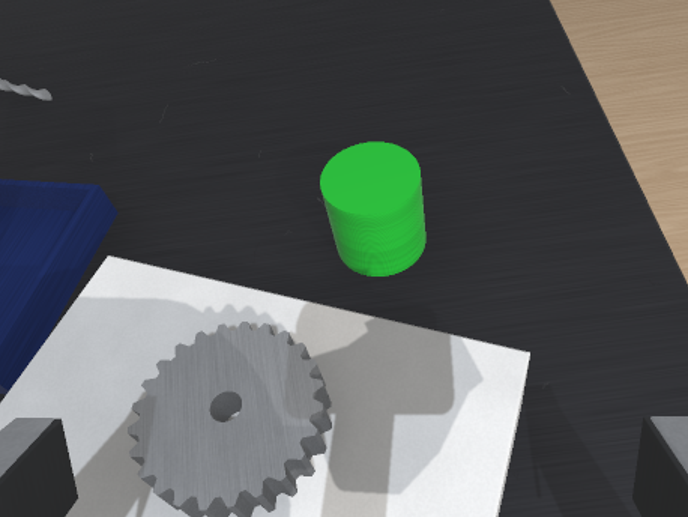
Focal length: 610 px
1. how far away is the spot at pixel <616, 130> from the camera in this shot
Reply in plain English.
I'd say 1.121 meters.
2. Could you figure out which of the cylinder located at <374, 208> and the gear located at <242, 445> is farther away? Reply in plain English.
My answer is the cylinder.
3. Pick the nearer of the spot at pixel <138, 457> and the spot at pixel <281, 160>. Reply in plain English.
The spot at pixel <138, 457>.
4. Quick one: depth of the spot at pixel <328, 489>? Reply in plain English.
Close to 0.163 meters.
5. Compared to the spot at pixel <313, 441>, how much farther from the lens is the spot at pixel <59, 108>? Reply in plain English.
Depth difference is 0.197 meters.
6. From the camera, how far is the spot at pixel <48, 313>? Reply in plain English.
It's about 0.260 meters away.
